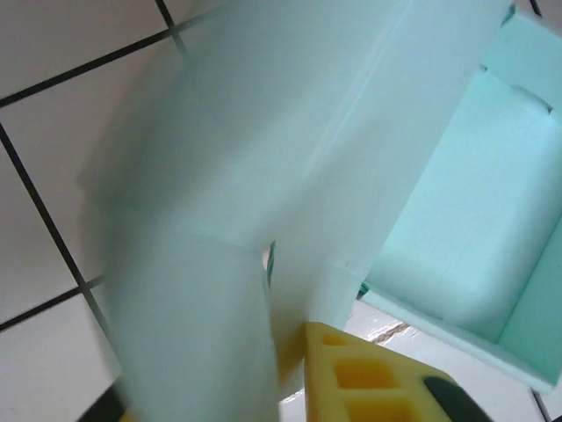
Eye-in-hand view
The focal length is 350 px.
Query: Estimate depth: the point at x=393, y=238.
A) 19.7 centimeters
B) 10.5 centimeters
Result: A)
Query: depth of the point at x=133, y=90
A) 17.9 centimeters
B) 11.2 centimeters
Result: A)
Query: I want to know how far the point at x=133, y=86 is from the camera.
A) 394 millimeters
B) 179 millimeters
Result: B)
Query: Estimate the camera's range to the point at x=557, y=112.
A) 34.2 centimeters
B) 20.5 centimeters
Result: B)
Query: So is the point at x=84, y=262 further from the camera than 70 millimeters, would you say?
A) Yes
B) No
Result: A)
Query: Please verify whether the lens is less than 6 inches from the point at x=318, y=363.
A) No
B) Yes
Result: B)
